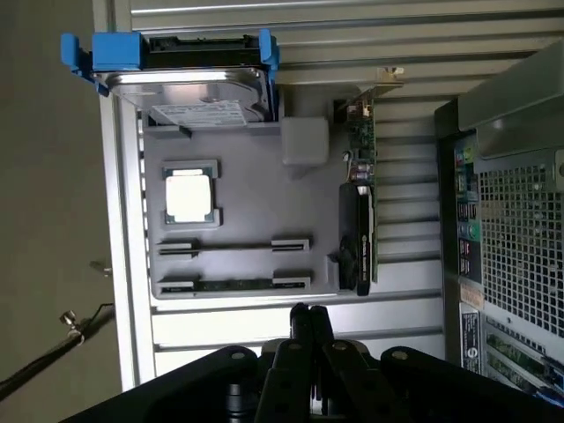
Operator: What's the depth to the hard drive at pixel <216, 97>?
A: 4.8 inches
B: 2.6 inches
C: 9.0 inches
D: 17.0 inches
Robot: C: 9.0 inches
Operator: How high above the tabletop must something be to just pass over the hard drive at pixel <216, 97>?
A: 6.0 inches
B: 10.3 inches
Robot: A: 6.0 inches
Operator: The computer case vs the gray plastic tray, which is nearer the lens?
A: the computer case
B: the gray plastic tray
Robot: A: the computer case
